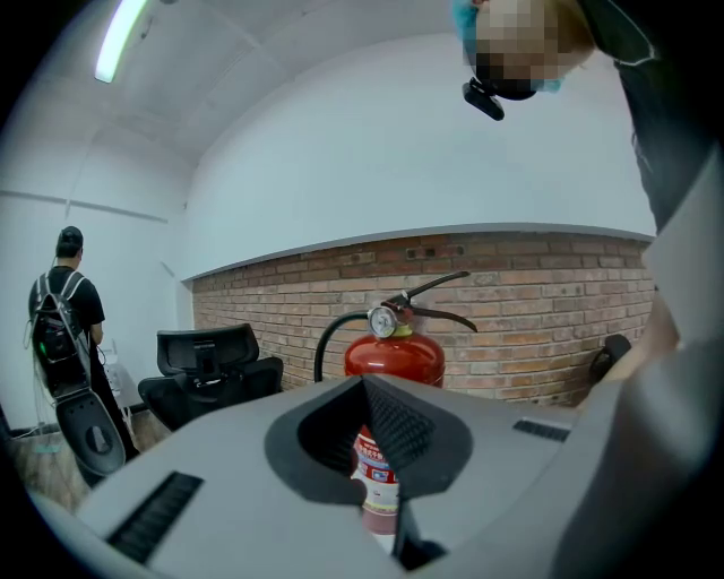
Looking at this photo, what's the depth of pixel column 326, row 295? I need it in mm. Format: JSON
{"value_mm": 820}
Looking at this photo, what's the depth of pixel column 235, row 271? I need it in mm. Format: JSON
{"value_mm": 1128}
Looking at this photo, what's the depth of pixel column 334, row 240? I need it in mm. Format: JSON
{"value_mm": 646}
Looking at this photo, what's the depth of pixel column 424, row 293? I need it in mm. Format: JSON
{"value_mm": 655}
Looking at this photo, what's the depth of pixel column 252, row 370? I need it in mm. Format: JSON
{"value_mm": 490}
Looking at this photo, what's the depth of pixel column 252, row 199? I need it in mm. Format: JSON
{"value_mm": 846}
